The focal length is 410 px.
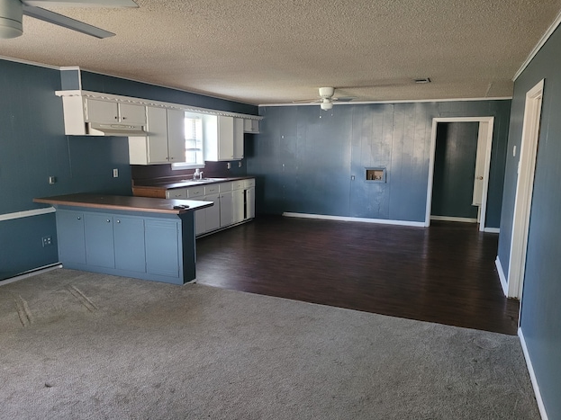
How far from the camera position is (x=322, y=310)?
374cm

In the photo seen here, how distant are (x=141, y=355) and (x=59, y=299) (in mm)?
1509

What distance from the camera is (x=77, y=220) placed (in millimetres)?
4740

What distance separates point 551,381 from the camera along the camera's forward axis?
7.12 ft

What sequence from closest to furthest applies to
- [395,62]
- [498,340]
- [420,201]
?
[498,340] < [395,62] < [420,201]

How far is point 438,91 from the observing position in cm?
628

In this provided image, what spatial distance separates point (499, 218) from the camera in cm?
723

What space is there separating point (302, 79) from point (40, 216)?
3.46 meters

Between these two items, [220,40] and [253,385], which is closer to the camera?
[253,385]

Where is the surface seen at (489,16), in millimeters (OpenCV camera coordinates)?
(1325, -1228, 2610)

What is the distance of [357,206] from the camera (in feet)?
26.9

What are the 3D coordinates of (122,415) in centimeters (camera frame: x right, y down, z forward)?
(-88, 115, 229)

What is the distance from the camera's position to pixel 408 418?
228 cm

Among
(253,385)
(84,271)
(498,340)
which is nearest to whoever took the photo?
(253,385)

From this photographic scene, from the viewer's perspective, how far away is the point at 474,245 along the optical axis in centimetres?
626

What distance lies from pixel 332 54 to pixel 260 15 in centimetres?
121

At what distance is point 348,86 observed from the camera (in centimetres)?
575

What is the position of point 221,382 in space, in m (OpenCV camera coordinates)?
(-0.38, 1.10, 2.61)

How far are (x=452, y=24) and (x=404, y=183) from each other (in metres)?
5.23

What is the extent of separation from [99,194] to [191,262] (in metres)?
1.67

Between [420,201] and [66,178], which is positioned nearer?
[66,178]

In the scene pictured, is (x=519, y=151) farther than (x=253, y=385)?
Yes

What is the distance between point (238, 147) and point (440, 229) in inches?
161
